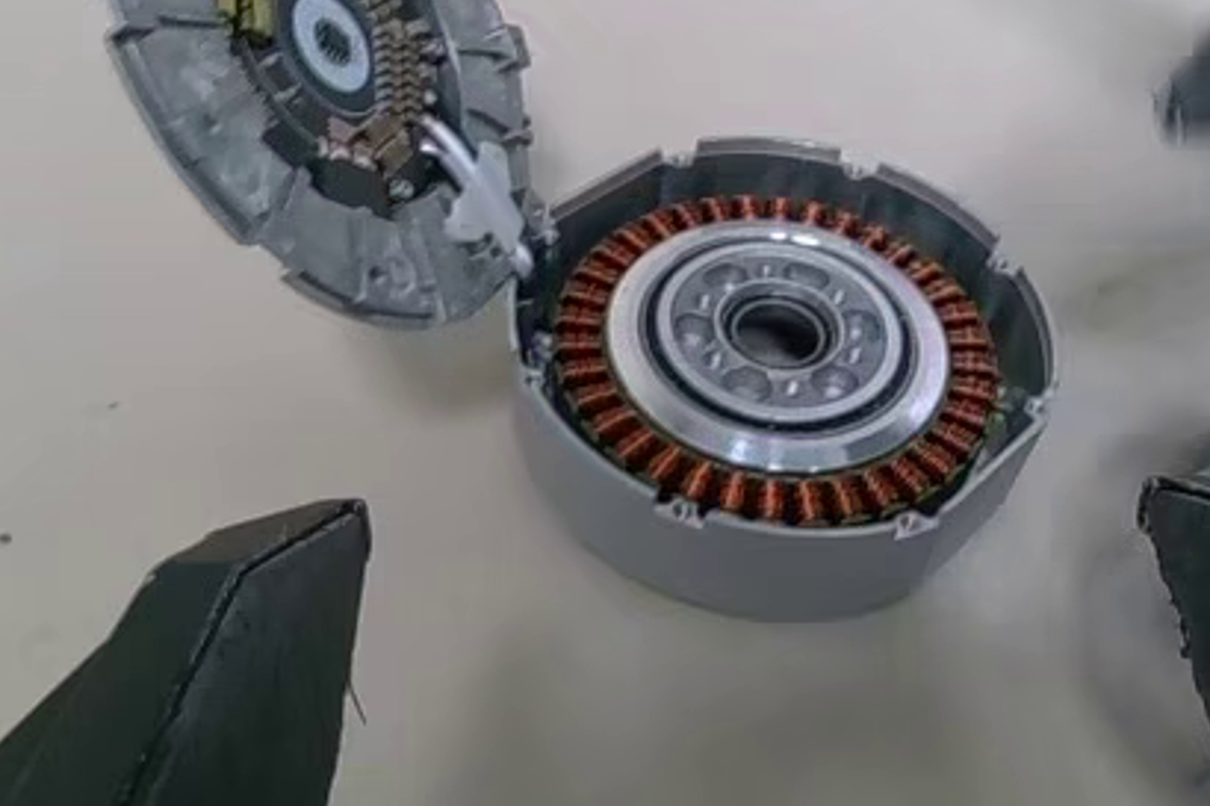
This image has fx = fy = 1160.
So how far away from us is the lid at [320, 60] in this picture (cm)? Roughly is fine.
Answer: Roughly 17 centimeters from the viewpoint.
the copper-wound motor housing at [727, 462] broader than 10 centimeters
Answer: no
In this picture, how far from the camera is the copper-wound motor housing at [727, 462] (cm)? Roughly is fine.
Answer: The camera is 18 centimeters from the copper-wound motor housing at [727, 462].
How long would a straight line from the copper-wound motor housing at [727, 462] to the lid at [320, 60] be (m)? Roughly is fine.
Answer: 0.09 meters or so.
